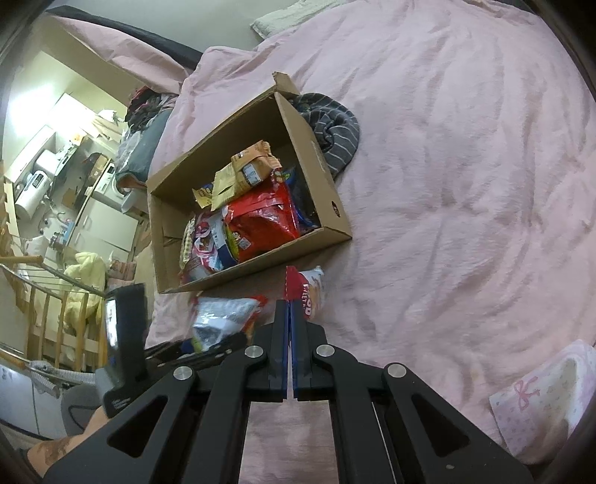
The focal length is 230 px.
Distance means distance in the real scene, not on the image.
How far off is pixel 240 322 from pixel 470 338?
8.99 inches

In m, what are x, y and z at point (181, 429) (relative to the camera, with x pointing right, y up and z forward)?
(-0.032, -0.053, 0.046)

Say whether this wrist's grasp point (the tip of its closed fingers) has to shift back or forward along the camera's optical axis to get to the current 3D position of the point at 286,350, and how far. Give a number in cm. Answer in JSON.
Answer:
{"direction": "back", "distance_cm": 4.4}

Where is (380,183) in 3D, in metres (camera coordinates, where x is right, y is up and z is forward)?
(0.113, 0.080, 0.261)

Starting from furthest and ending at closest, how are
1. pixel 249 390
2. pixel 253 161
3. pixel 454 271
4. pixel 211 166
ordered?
1. pixel 211 166
2. pixel 253 161
3. pixel 454 271
4. pixel 249 390

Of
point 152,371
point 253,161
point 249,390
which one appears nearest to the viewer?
point 249,390

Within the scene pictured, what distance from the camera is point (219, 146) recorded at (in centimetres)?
29.8

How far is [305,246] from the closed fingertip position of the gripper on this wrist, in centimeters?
11.1

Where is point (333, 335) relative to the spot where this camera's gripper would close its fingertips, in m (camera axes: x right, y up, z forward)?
(0.045, -0.055, 0.096)

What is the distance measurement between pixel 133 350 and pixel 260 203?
0.176 meters

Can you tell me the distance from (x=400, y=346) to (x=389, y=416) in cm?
14.8

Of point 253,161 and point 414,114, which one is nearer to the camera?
point 253,161

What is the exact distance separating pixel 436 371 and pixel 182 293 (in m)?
0.424

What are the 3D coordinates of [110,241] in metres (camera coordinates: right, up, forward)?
(-2.044, 0.074, 2.045)

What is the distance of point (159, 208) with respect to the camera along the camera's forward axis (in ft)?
1.175

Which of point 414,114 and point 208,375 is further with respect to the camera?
point 414,114

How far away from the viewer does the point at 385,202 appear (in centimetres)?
24.9

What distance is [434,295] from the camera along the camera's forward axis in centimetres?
17.8

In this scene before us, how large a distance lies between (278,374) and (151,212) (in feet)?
1.221

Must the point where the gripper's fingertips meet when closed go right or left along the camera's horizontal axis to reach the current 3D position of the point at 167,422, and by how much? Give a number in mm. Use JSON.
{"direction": "left", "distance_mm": 35}

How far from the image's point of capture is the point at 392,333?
189mm

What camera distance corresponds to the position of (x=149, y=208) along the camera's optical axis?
0.343 meters

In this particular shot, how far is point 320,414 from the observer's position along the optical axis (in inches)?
7.46

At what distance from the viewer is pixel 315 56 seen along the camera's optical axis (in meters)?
0.492

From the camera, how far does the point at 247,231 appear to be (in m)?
0.239

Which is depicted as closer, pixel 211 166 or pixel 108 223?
pixel 211 166

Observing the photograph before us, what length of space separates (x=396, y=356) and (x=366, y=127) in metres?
0.312
